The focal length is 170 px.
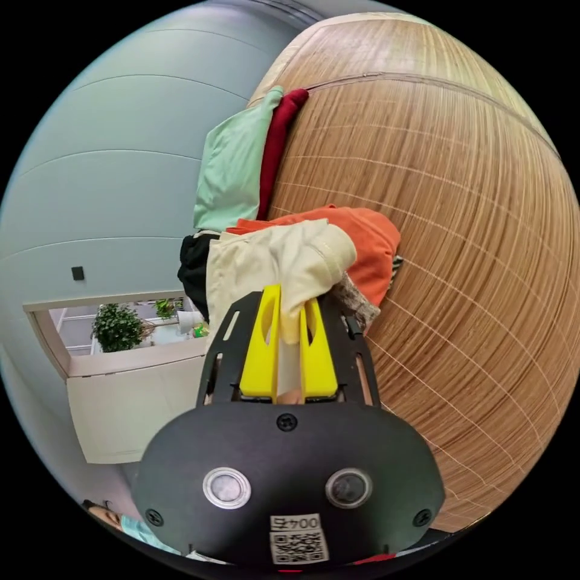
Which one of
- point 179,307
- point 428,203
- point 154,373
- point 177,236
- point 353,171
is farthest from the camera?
point 179,307

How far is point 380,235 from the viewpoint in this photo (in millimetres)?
159

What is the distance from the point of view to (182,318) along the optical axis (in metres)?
2.035

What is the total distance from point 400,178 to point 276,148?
264mm

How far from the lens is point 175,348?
58.13 inches

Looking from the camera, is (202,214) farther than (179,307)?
No

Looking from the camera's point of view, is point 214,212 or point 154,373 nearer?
point 214,212

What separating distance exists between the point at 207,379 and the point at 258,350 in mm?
26

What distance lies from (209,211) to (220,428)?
19.80 inches

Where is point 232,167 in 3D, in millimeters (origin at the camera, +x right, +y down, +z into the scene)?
(-136, -291, 315)

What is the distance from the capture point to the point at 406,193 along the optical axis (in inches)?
6.10

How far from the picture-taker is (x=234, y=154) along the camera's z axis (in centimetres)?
30.6

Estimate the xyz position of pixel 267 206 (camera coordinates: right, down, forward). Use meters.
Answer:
(-0.051, -0.184, 0.333)

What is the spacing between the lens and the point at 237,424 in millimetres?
42

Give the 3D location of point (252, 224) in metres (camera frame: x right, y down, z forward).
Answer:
(-0.070, -0.125, 0.290)

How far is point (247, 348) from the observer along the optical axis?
0.073 metres

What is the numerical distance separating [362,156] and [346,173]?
37 millimetres

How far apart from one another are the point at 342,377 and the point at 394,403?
0.659 ft

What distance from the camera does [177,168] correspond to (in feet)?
2.375

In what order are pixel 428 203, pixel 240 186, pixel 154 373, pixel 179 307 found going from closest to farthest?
pixel 428 203
pixel 240 186
pixel 154 373
pixel 179 307

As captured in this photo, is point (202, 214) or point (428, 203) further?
point (202, 214)

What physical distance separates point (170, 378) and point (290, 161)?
179.2 cm

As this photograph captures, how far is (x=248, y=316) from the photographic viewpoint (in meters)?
0.089
